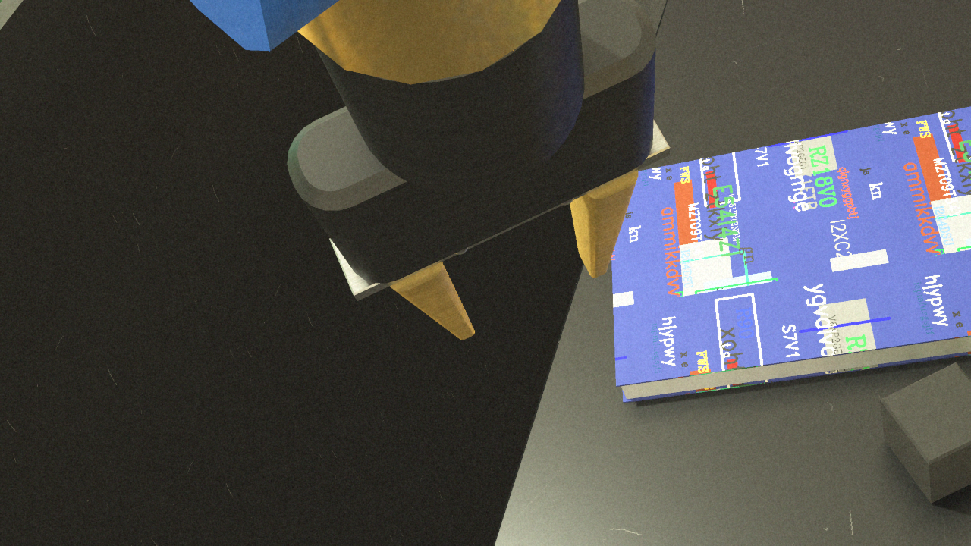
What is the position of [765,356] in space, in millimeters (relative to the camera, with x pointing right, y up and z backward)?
(140, -42, -560)

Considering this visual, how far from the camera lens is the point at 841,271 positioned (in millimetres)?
577

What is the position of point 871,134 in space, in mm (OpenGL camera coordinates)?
(216, 77, -626)

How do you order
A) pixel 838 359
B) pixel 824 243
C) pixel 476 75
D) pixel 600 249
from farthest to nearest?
pixel 824 243 > pixel 838 359 > pixel 600 249 > pixel 476 75

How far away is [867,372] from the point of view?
0.555m

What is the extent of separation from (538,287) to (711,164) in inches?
33.91

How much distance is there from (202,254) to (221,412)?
133 mm

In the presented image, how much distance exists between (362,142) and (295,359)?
2.492 feet

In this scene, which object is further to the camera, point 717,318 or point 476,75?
point 717,318

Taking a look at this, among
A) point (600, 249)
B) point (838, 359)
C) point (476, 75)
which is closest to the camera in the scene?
point (476, 75)

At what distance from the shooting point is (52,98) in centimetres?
74.4

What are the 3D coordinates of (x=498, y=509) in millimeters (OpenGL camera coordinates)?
(16, -300, -1423)

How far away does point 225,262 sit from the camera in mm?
913

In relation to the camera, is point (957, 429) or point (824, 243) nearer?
point (957, 429)

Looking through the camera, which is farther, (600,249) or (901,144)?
(901,144)

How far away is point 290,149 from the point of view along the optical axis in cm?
27.5

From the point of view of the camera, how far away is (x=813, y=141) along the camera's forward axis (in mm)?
637

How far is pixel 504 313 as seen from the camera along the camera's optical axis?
1413 millimetres

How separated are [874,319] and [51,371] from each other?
526 millimetres

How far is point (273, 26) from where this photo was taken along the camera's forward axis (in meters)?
0.142

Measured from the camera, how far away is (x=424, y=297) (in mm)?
342

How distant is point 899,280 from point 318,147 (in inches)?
15.12

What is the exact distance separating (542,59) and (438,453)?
1.077 metres
